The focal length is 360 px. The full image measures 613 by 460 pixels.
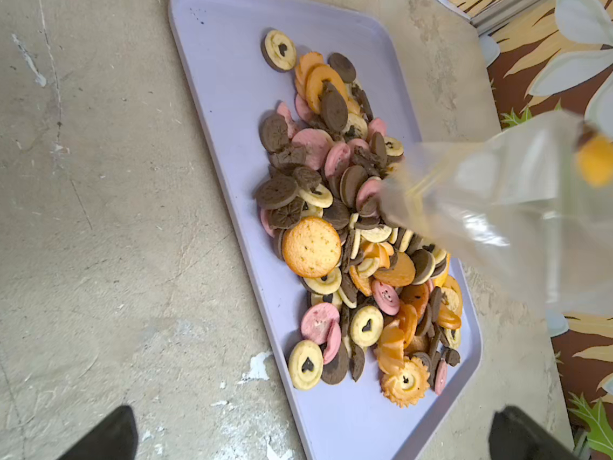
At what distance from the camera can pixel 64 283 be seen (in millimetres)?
180

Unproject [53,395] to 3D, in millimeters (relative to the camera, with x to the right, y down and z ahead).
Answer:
(-115, 70, 170)

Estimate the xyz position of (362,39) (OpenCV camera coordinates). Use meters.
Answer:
(0.060, -0.192, 0.384)

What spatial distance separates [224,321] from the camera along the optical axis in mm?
229

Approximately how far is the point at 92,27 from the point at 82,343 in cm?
16.3

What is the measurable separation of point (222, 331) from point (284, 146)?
0.132m

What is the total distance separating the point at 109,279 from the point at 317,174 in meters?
0.150

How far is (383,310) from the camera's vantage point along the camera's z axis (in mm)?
298

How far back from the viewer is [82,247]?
0.187 metres

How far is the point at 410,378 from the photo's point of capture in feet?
1.004

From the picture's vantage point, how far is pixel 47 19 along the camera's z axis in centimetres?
19.5

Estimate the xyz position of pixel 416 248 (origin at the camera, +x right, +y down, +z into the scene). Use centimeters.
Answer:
(10.3, 1.6, 33.7)

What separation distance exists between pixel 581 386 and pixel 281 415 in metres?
0.662

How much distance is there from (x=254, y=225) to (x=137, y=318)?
0.298ft

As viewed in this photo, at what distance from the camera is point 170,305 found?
0.210m

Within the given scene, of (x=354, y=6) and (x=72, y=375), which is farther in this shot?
(x=354, y=6)

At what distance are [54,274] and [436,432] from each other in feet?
1.140

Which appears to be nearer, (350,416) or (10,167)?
(10,167)

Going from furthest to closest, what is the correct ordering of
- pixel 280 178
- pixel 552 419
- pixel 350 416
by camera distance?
pixel 552 419, pixel 350 416, pixel 280 178

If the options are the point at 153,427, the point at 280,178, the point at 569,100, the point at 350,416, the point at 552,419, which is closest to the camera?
the point at 153,427

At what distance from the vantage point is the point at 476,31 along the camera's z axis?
70.0 centimetres

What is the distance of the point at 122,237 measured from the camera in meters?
0.200

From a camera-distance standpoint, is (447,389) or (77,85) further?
(447,389)
